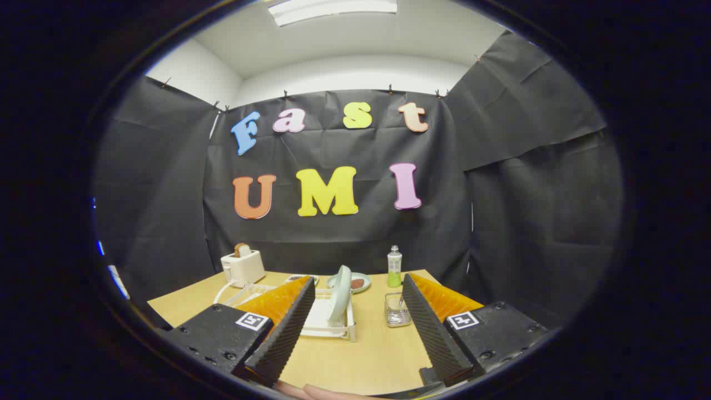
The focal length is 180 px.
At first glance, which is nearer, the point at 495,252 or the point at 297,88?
the point at 495,252

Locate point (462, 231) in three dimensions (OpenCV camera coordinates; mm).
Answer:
(641, 188, 986)

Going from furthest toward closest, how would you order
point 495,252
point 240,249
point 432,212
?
point 432,212
point 495,252
point 240,249

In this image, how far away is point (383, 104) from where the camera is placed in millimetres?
1080

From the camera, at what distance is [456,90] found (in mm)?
864

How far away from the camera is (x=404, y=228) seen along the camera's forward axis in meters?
1.00

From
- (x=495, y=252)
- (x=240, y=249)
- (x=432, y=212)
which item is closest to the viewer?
(x=240, y=249)

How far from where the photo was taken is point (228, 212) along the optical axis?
0.92 meters

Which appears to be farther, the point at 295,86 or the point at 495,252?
the point at 295,86

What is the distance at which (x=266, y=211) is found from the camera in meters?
0.95

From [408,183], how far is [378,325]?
2.809ft

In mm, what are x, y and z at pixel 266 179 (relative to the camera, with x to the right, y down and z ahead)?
(-566, -181, 968)

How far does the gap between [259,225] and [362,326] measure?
85.5cm

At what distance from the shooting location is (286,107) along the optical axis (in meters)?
1.01

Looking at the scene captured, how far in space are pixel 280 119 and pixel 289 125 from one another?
113 millimetres

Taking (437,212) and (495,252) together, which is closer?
(495,252)

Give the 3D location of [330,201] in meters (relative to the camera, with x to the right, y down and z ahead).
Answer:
(-0.166, -0.025, 0.994)

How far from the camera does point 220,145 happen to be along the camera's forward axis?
0.93m

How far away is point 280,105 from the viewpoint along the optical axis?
1010 millimetres

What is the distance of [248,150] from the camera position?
96.3 centimetres

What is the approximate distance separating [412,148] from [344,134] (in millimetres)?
438

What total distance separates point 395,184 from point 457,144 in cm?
59.3

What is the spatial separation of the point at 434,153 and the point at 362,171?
1.630 ft
